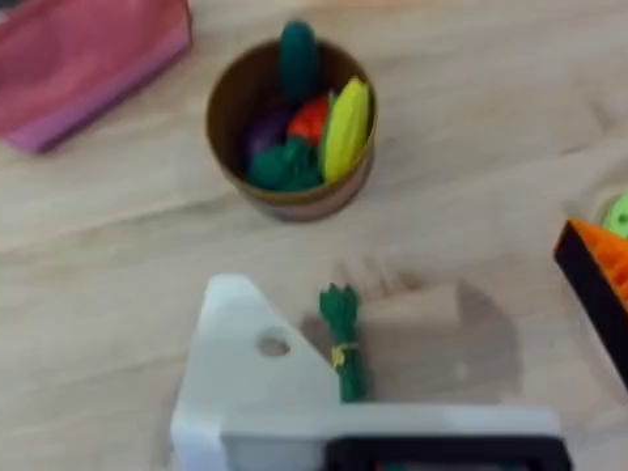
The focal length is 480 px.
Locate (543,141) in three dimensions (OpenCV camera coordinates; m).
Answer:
(0.241, -0.098, 0.491)

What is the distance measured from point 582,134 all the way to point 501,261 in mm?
170

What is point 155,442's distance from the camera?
16.45 inches

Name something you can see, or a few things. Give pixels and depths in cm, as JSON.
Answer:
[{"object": "bare white holder", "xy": [246, 366], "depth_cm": 12.7}, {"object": "green vegetable", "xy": [340, 343], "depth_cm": 41.2}, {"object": "pink pouch", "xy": [63, 59], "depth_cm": 47.8}, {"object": "bucket", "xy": [292, 131], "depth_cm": 45.7}]

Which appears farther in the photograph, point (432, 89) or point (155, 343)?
point (432, 89)

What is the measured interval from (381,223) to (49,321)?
0.334 metres

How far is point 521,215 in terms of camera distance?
0.465 metres

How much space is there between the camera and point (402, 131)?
0.508 meters

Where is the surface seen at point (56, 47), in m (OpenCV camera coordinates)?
(-0.250, -0.183, 0.476)

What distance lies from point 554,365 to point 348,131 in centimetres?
27.5

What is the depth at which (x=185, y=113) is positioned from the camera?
536mm

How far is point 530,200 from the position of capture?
1.541ft

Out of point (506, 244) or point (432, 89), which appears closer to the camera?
point (506, 244)

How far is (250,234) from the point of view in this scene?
48.1 centimetres

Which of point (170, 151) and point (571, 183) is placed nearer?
point (571, 183)

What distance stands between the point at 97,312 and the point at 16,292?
86 millimetres

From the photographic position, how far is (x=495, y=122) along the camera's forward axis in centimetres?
50.3

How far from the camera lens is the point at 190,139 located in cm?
52.5
